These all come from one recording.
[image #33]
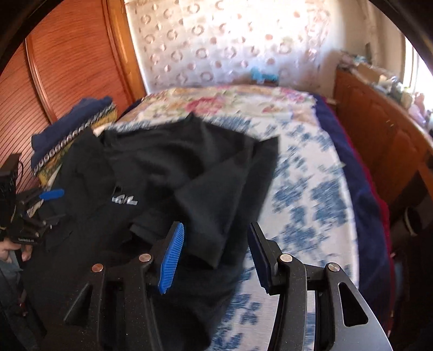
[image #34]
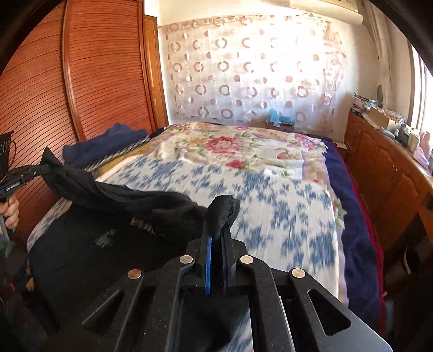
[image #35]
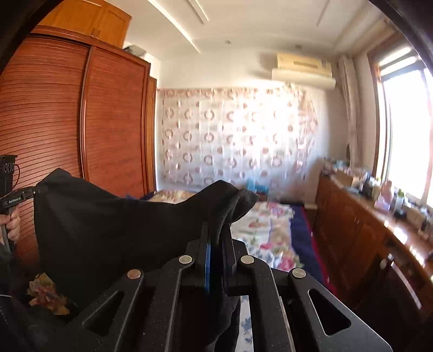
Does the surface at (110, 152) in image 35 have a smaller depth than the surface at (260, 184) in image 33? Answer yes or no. no
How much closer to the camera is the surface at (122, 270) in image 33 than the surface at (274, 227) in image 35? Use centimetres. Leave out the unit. 109.4
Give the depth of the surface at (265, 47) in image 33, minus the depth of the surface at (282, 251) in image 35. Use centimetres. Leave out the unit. 37.0
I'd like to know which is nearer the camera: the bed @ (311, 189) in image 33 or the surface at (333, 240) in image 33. surface at (333, 240) in image 33
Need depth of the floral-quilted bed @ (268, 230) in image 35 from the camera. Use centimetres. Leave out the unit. 112.2
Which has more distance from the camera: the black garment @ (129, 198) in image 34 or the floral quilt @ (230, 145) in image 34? floral quilt
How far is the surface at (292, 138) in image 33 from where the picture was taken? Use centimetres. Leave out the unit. 21.2
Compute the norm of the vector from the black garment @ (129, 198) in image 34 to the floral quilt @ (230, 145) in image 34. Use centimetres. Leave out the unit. 95.7
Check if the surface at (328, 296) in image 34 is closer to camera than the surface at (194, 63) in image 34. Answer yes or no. yes
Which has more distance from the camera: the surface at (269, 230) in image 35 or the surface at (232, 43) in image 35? surface at (232, 43) in image 35
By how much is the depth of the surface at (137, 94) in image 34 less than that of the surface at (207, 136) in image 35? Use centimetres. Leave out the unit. 114.5
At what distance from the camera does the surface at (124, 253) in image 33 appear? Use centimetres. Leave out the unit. 12.9
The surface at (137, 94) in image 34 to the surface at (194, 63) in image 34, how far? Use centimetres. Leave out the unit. 103.8
